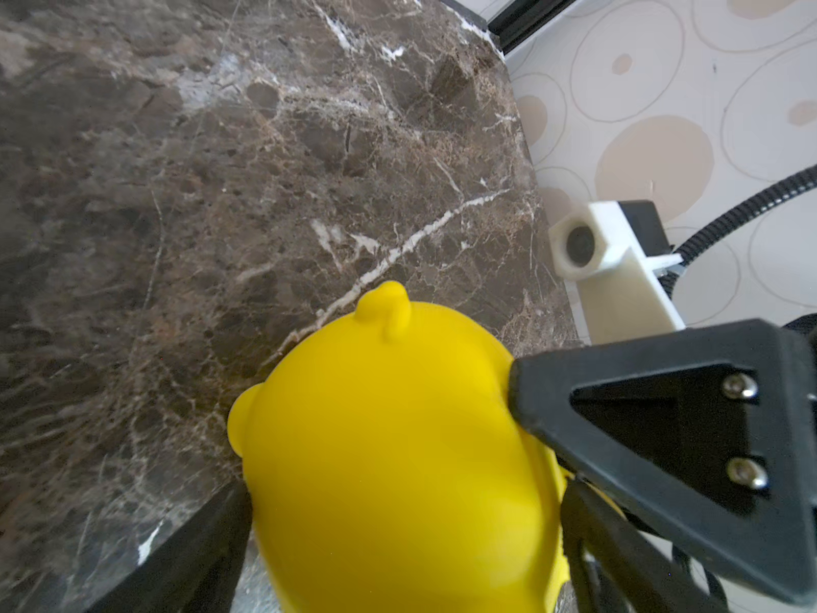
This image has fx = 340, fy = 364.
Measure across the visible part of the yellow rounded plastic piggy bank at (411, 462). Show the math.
Real size ≈ 7.3 cm
Opposite edges: (253, 507), (523, 431)
Size in pixels = sqrt((523 - 253)^2 + (507 - 431)^2) = 280 px
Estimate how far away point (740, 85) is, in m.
0.317
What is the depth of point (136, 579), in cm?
6.3
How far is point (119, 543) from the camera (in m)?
0.108
